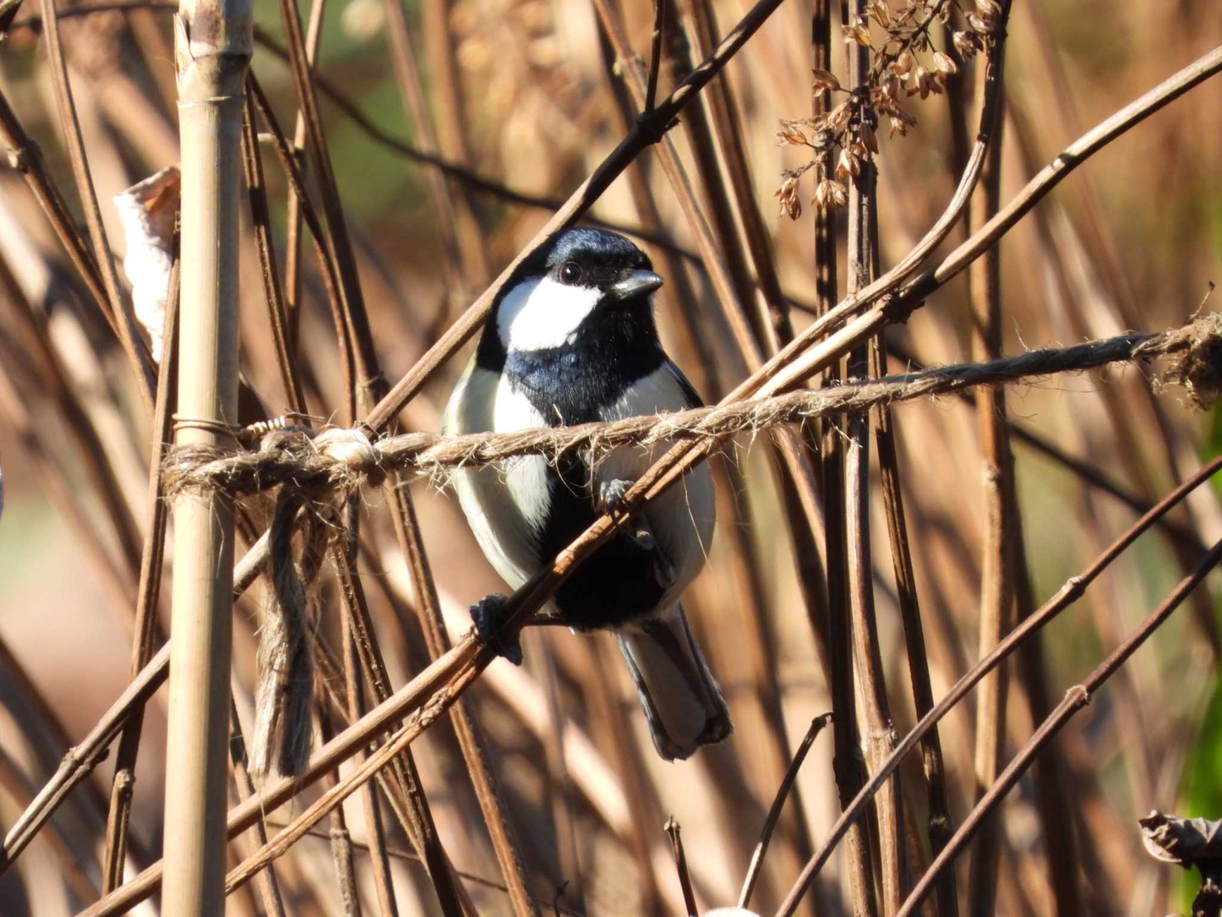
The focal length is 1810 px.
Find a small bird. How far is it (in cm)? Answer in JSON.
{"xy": [545, 504], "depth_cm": 38.6}
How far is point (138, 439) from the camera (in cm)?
44.8
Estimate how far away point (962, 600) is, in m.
0.470
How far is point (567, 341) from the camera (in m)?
0.388
